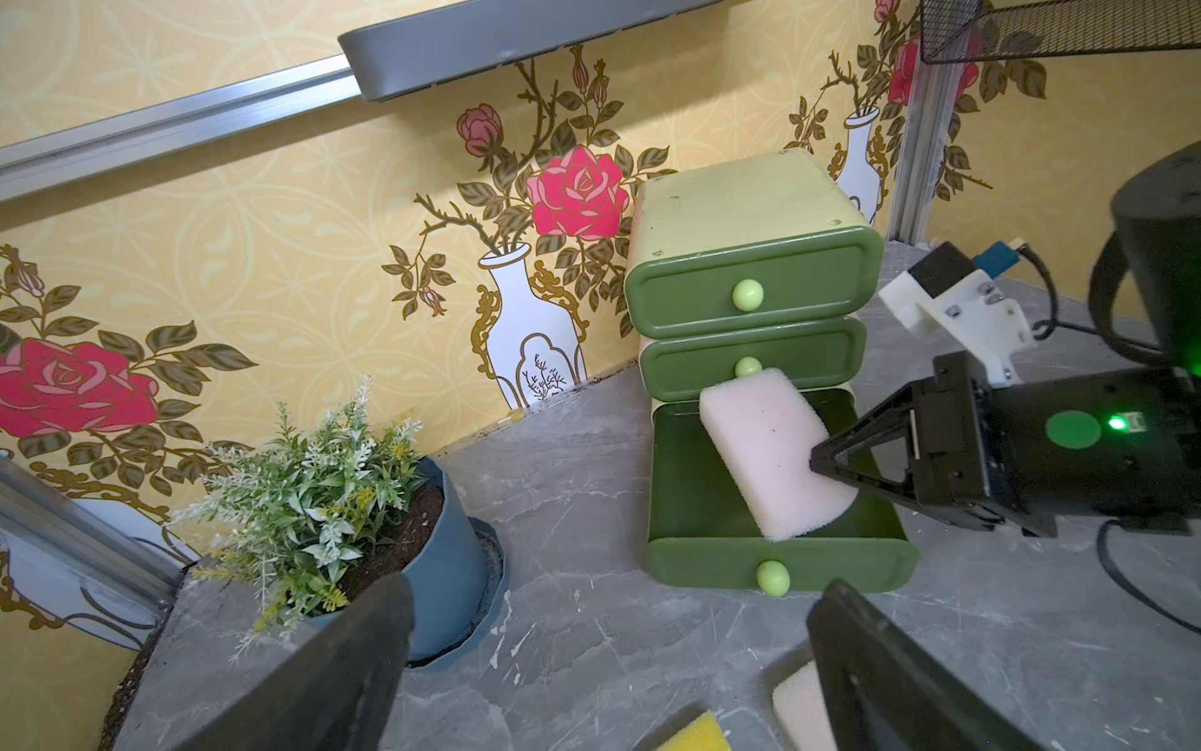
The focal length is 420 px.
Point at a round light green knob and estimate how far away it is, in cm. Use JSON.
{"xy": [748, 290], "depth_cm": 32.6}
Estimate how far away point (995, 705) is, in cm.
27.1
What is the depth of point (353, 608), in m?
0.08
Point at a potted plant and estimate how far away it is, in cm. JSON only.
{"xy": [335, 507], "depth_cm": 28.0}
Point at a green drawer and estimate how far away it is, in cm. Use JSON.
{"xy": [815, 350], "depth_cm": 35.5}
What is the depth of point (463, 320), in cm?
53.1
